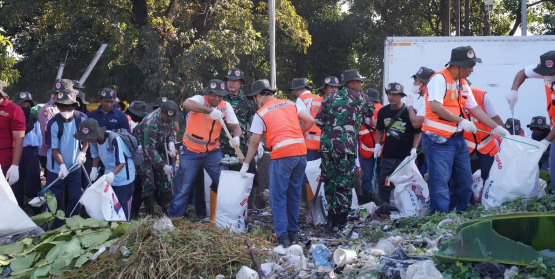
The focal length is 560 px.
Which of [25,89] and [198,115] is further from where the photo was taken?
[25,89]

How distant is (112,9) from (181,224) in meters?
10.9

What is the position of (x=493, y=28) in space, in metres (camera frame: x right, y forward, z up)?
(8.60, 22.23, 4.41)

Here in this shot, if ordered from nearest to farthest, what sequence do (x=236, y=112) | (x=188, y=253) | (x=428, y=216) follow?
(x=188, y=253) < (x=428, y=216) < (x=236, y=112)

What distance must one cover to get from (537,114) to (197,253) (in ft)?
23.1

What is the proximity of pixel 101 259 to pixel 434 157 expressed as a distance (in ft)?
10.6

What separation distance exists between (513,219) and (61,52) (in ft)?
54.6

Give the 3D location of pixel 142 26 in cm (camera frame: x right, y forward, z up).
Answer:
(-336, 1391, 281)

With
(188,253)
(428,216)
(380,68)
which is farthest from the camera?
(380,68)

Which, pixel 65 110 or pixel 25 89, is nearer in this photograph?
pixel 65 110

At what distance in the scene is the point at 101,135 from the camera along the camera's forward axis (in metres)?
6.03

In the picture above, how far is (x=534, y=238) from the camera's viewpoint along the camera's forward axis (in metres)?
3.74

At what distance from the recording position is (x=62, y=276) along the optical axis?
4531 mm

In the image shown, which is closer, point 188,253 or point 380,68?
point 188,253

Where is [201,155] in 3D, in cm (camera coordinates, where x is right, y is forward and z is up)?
(-88, 652, -19)

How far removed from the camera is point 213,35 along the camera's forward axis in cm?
1392

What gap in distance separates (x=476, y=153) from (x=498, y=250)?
314 cm

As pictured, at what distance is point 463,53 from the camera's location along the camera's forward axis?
5328mm

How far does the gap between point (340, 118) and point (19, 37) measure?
48.0 feet

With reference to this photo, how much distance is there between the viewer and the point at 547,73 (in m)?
5.21

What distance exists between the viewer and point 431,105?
209 inches

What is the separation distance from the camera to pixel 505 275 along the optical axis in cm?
353

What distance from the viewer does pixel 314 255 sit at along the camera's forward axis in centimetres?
468
